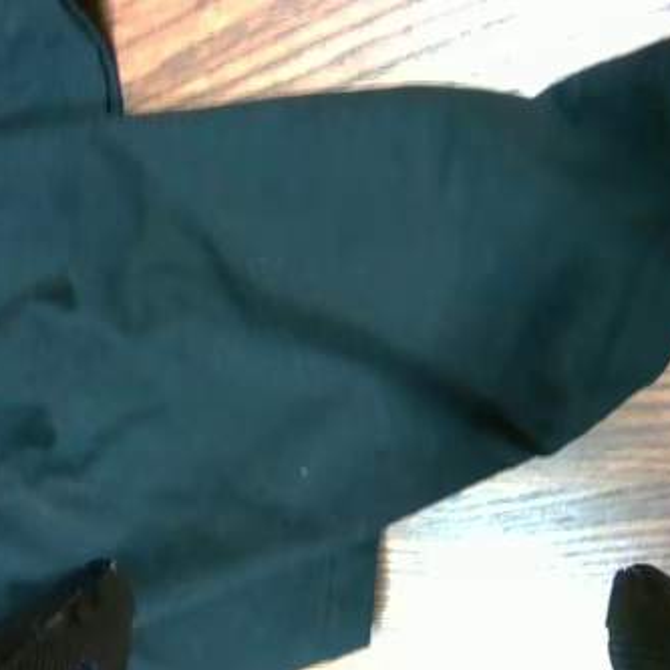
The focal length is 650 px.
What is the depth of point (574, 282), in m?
0.21
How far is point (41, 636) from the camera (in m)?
0.07
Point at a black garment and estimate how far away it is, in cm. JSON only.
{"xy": [147, 341], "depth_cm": 25.6}
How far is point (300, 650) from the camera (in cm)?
26.9
